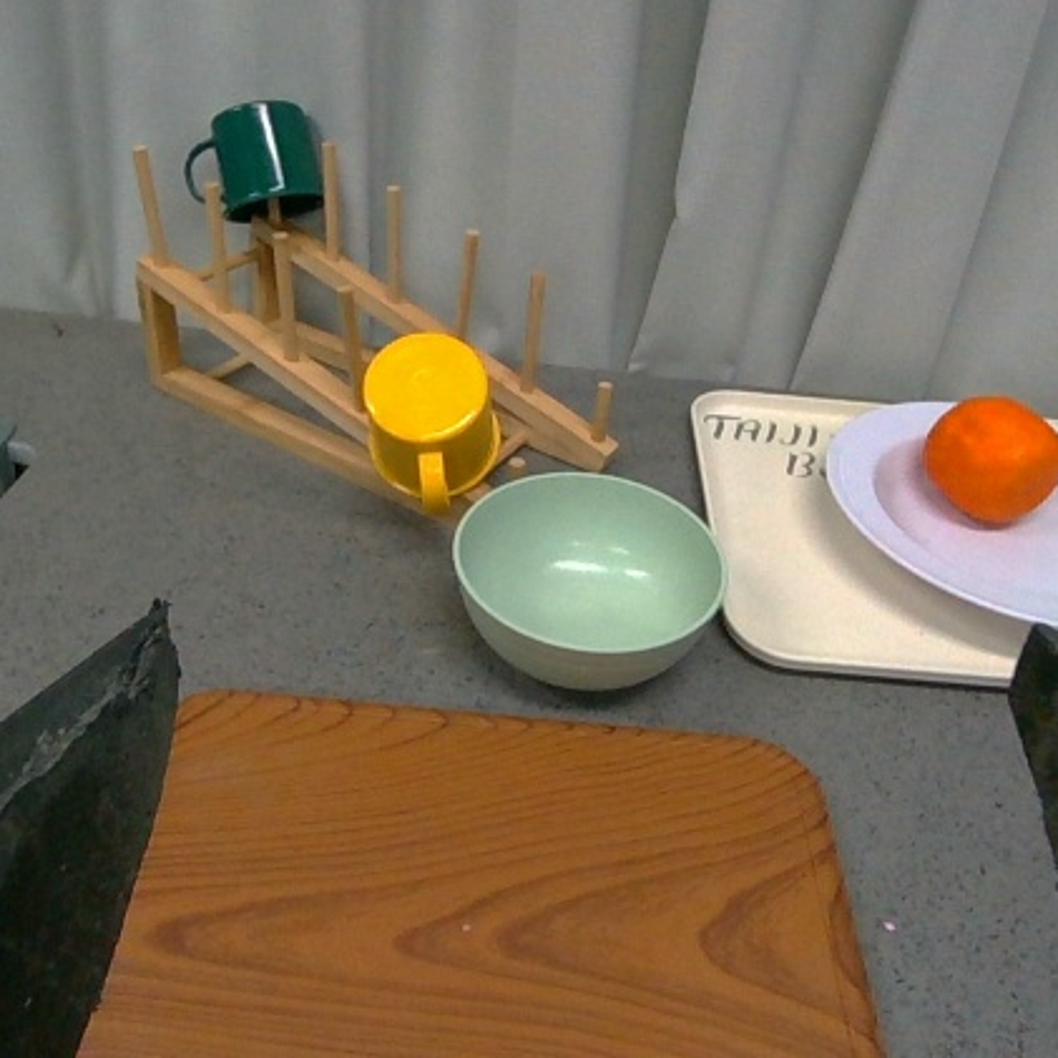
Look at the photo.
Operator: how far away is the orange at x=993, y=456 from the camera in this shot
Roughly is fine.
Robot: 23 inches
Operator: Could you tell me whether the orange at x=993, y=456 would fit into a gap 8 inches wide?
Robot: yes
